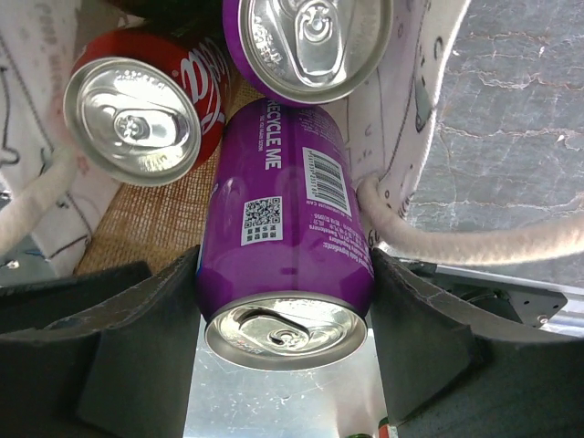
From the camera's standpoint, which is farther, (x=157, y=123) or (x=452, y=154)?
(x=452, y=154)

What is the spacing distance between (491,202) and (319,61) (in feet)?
0.850

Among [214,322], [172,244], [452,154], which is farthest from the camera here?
[452,154]

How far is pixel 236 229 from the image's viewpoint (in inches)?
4.45

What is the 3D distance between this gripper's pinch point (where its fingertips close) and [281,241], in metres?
0.045

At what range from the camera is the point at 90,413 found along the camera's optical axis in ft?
0.208

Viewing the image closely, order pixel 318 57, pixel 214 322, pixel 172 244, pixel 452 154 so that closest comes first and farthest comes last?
pixel 214 322 < pixel 318 57 < pixel 172 244 < pixel 452 154

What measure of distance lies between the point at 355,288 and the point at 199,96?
9.2 centimetres

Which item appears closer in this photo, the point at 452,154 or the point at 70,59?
the point at 70,59

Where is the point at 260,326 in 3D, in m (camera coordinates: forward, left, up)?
(0.113, 0.010, -0.034)

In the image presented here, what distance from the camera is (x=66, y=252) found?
141 millimetres

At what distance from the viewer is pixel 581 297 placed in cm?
41.6

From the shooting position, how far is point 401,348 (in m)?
0.101

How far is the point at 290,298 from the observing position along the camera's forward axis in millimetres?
100

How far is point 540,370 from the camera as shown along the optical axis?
4.8cm

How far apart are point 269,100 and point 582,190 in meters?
0.316

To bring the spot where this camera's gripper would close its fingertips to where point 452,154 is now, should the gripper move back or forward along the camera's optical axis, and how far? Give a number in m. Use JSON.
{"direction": "forward", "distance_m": 0.140}

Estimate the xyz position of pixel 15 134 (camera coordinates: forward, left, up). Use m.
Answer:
(0.111, 0.087, 0.027)

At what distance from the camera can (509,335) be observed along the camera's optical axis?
64mm

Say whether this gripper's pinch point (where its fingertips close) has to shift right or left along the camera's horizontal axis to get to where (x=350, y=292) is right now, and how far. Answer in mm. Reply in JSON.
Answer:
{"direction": "right", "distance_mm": 20}

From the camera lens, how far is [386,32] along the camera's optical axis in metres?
0.127

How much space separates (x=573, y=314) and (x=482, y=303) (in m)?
0.162

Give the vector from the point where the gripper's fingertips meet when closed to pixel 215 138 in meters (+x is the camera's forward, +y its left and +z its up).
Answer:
(0.005, 0.031, 0.052)

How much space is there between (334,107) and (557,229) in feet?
0.415

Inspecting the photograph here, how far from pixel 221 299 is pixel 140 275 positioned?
0.069 m

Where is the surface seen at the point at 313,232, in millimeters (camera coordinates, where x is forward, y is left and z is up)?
(109, -7, -4)

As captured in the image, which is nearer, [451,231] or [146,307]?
[146,307]
